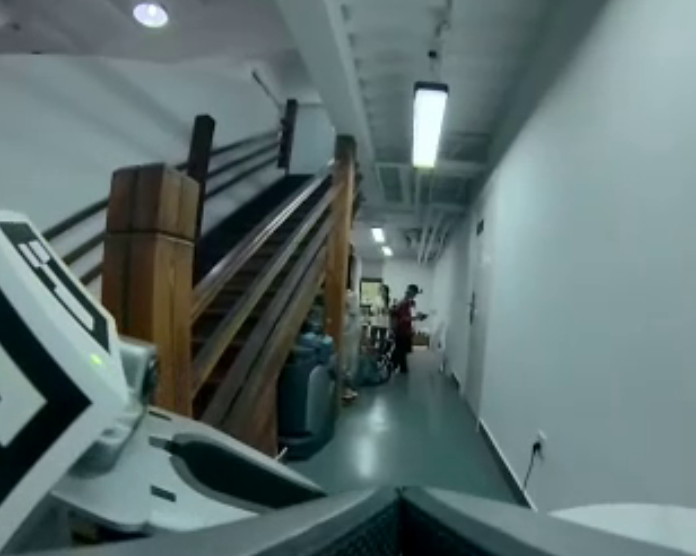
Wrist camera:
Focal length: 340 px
Prompt: How far does the camera sit from point column 177, row 283?
Response: Approximately 2.6 ft.

Prompt: Straight-line distance, point column 482, row 247 to point column 238, row 288?
Response: Approximately 7.4 ft.

Prompt: Please report how much more distance separates the camera from point column 172, row 136 than from point column 423, row 55.
Response: Approximately 2.8 ft.

